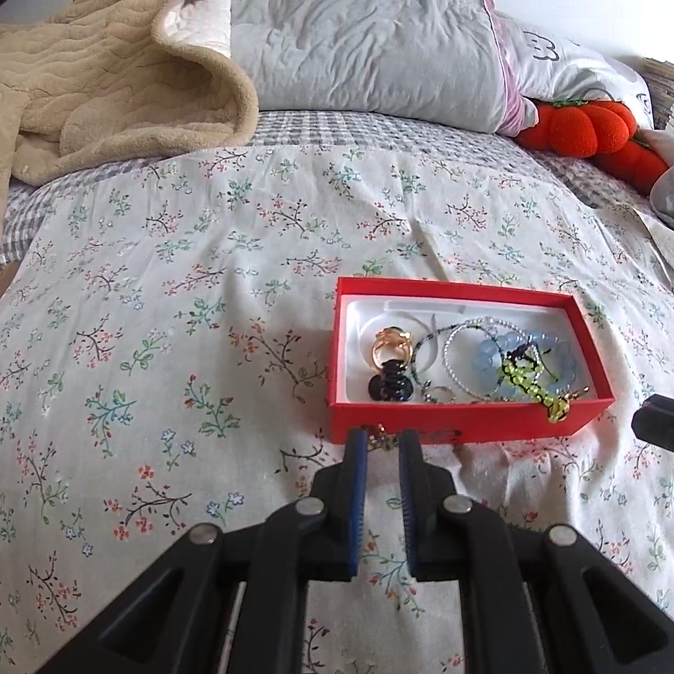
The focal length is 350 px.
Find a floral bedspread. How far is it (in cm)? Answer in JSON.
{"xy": [141, 388], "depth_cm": 20.2}
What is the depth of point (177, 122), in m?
0.39
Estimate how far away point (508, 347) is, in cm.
21.4
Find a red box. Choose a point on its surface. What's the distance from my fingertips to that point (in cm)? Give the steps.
Where the fingertips would meet: pixel (380, 443), depth ≈ 13.1 cm
Red box: pixel (438, 421), depth ≈ 18.6 cm
Forward = object depth − fingertip depth = 18.6 − 13.1 = 5.5 cm
Right of the fingertips ≈ 3.2 cm
Down from the fingertips ≈ 0.3 cm
Total distance = √(forward² + right² + down²) = √(5.5² + 3.2² + 0.3²) = 6.4 cm
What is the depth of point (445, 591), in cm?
16.2
